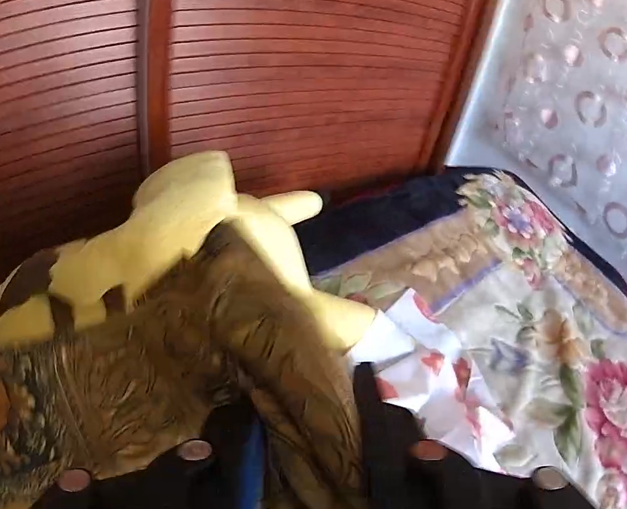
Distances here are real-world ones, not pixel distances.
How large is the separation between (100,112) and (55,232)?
0.763ft

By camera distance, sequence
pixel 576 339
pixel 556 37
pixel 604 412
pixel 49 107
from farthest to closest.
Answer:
pixel 556 37, pixel 576 339, pixel 604 412, pixel 49 107

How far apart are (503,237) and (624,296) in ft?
1.326

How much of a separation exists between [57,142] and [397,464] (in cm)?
65.0

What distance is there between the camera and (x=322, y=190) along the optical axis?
0.888 m

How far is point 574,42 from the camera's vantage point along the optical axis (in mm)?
1164

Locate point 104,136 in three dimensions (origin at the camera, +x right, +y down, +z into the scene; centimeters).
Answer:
(-33.0, -19.2, 56.2)

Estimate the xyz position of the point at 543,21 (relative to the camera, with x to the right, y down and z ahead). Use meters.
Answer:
(0.925, -0.958, 1.238)

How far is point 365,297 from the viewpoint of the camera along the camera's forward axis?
625 millimetres

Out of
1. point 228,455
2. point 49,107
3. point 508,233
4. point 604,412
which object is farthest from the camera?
point 508,233

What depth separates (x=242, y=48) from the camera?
0.576 m

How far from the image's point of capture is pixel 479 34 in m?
0.854

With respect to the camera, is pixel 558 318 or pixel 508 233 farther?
pixel 508 233

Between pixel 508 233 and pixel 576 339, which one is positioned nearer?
pixel 576 339

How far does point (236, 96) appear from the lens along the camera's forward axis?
629 millimetres

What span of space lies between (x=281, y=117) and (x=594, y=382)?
77.8 centimetres

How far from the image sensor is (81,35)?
442mm

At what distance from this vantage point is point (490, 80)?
1.566 meters

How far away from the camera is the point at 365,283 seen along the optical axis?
2.113 ft

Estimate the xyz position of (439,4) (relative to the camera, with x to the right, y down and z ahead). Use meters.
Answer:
(0.261, -0.528, 0.700)

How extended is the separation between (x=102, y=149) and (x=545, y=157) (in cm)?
158.8

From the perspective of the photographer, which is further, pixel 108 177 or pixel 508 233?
pixel 508 233

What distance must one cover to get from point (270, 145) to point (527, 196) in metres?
0.759
